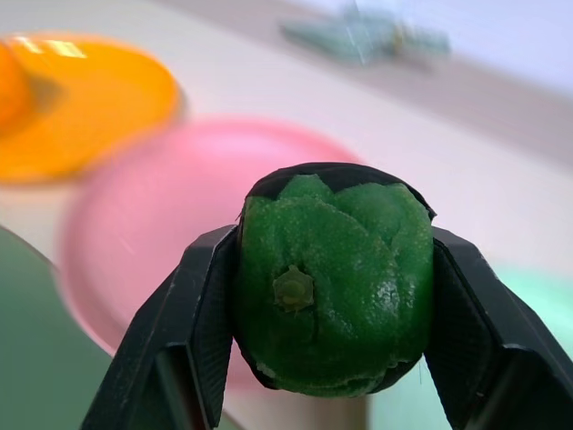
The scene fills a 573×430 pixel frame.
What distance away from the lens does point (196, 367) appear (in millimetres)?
62

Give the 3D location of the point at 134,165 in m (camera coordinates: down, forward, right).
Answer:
(-0.035, 0.246, -0.106)

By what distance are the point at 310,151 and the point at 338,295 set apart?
21.1cm

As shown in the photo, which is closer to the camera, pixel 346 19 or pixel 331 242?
pixel 331 242

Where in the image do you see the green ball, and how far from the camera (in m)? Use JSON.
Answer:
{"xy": [333, 286], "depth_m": 0.070}

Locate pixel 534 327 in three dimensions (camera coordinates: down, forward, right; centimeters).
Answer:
(1.9, 6.2, 4.3)

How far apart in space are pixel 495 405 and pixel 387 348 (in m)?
0.020

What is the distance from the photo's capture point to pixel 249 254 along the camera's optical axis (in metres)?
0.077

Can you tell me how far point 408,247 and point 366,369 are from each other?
0.085ft

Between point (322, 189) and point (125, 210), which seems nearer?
point (322, 189)

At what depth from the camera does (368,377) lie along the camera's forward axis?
0.073 m

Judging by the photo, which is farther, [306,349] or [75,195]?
[75,195]

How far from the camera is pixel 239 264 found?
0.081 meters

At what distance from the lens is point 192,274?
72 mm

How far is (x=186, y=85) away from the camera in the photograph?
350mm

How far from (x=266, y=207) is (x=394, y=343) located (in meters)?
0.038

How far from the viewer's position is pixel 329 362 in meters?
0.071

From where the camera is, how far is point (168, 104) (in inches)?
12.15
